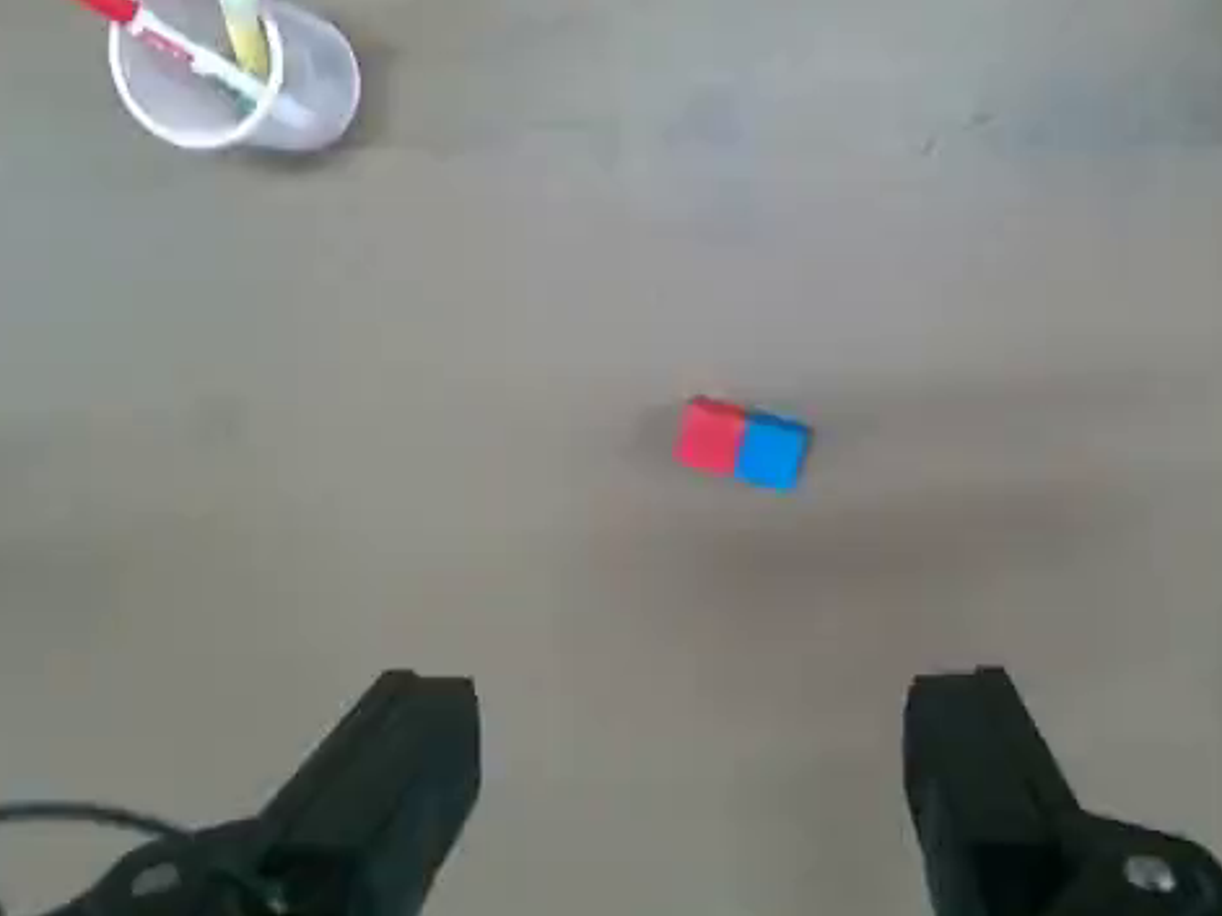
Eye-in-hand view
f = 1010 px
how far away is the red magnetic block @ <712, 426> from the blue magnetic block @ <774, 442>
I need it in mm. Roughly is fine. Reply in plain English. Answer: The distance from the blue magnetic block @ <774, 442> to the red magnetic block @ <712, 426> is 37 mm.
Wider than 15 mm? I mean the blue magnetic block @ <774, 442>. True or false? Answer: True.
